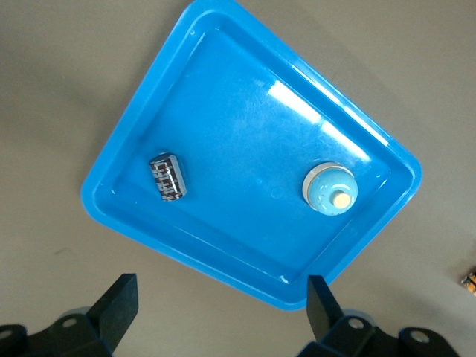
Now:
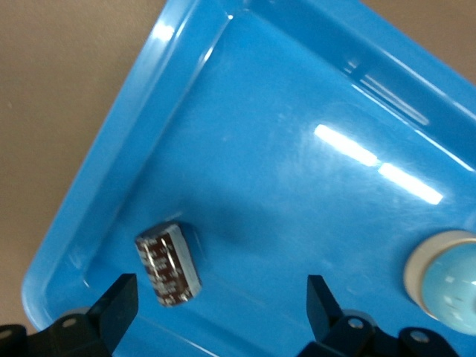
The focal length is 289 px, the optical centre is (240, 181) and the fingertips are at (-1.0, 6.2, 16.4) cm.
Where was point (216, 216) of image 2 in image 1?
[196, 151]
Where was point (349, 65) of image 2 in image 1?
[271, 65]
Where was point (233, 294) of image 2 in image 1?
[204, 198]
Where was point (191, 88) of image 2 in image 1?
[183, 71]
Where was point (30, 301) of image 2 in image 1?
[85, 199]
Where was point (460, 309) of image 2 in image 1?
[323, 200]
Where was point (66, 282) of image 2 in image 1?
[104, 190]
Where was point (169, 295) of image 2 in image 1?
[170, 194]
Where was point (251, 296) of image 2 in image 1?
[215, 199]
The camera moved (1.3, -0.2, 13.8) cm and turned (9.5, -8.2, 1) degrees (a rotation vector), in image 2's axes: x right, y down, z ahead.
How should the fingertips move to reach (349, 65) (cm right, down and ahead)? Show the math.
Match in image 1: (271, 65)
Lens distortion: small
Without the rotation = (271, 65) rotated by (-9.5, 8.2, -1) degrees = (310, 115)
Disparity in y = 115 - 65 = 50 px
Pixels from centre = 115 - 181 = -66 px
Depth = (focal length × move down - pixels from centre × move ahead) / disparity = (289 × (-0.2) - (-66) × 13.8) / 50 = (-57.8 - (-910.8)) / 50 = 853 / 50 = 17.1 cm
Right of the camera = (x - centre x) × depth / focal length = (349 - 240) × 17.1 / 289 = 6.4 cm
Down from the camera = (y - centre y) × depth / focal length = (65 - 181) × 17.1 / 289 = -6.9 cm
From the fingertips = (right, down, depth) - fingertips = (6.4, -6.9, 17.1) - (-1.0, 6.2, 16.4) = (7.4, -13.1, 0.7) cm
Would closing now pinch that exact spot? no
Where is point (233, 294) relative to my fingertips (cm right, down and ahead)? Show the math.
Match in image 1: (204, 198)
Lens distortion: small
Without the rotation = (204, 198) rotated by (-9.5, 8.2, -1) degrees = (246, 247)
Disparity in y = 247 - 294 = -47 px
Pixels from centre = 247 - 181 = 66 px
Depth = (focal length × move down - pixels from centre × move ahead) / disparity = (289 × (-0.2) - 66 × 13.8) / (-47) = (-57.8 - 910.8) / (-47) = -968.6 / (-47) = 20.6 cm
Right of the camera = (x - centre x) × depth / focal length = (233 - 240) × 20.6 / 289 = -0.5 cm
Down from the camera = (y - centre y) × depth / focal length = (294 - 181) × 20.6 / 289 = 8.1 cm
From the fingertips = (right, down, depth) - fingertips = (-0.5, 8.1, 20.6) - (-1.0, 6.2, 16.4) = (0.5, 1.9, 4.2) cm
Would closing now pinch that exact spot? no
